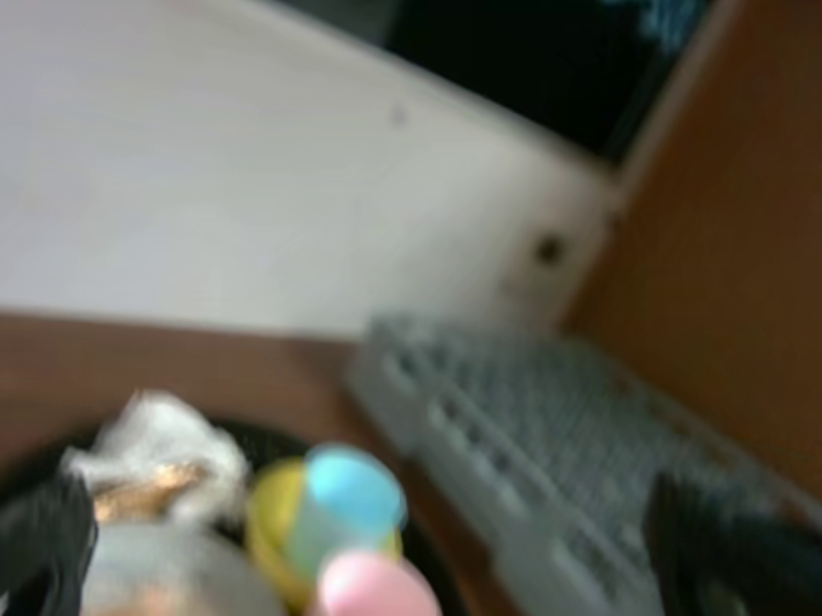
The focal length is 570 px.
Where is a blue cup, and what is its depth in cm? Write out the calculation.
Pixel: (355, 522)
Opposite edges: (298, 505), (396, 529)
Size in the image = √((396 − 298)² + (529 − 505)²) = 101 px
Actual size ≈ 7.4 cm
Depth = focal length × actual size ÷ size in the image = 570 × 7.4 ÷ 101 = 41.8 cm
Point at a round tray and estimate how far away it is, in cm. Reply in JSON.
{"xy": [269, 444], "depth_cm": 57.4}
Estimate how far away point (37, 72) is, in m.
0.503
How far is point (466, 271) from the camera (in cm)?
93.0
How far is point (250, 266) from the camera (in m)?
0.713
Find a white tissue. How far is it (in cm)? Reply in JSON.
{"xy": [159, 433], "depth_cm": 46.4}
